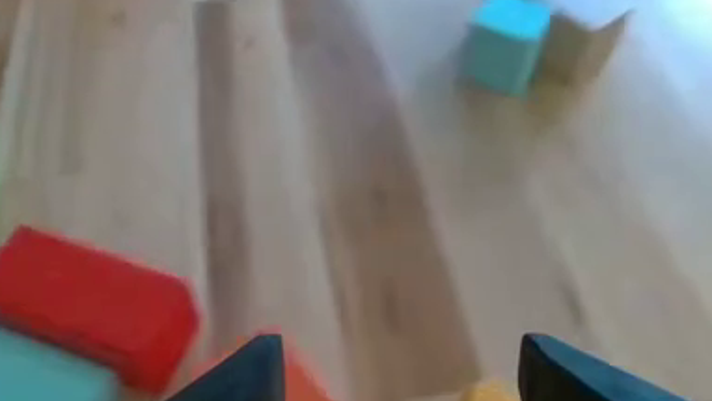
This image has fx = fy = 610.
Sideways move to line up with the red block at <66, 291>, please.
Left by 97 mm.
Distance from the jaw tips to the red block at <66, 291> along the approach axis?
70 mm.
